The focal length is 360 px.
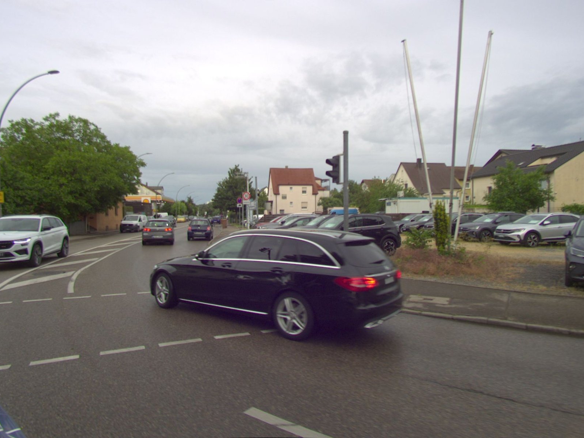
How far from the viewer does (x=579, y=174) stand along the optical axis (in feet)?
121

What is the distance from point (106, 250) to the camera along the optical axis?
1733cm

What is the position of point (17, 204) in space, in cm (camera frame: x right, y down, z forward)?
(-2083, -110, 2649)

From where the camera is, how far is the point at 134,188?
1380 inches

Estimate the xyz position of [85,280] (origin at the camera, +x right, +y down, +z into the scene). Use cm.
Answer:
(-539, 157, 924)

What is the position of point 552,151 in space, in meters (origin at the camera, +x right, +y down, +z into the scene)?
(28.42, -7.19, 41.51)

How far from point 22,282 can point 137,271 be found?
9.88 feet

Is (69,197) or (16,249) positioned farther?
(69,197)

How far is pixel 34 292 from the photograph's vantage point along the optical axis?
7627 mm

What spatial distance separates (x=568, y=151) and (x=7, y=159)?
52631 millimetres

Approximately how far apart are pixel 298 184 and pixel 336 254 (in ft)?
222

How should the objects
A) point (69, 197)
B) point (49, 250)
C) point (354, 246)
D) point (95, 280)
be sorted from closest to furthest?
point (354, 246) < point (95, 280) < point (49, 250) < point (69, 197)

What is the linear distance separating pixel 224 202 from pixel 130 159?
2409cm

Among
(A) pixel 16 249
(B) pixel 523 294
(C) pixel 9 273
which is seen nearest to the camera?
(B) pixel 523 294

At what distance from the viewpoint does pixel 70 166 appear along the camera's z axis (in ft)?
93.1

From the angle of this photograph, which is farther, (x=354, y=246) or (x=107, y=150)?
(x=107, y=150)

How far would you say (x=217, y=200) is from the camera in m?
57.2

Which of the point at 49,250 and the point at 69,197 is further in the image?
the point at 69,197

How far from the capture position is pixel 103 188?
29.9 meters

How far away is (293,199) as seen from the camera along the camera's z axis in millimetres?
70524

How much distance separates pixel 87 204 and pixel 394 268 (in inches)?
1227

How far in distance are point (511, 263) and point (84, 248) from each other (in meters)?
19.2

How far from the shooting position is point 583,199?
36.9m
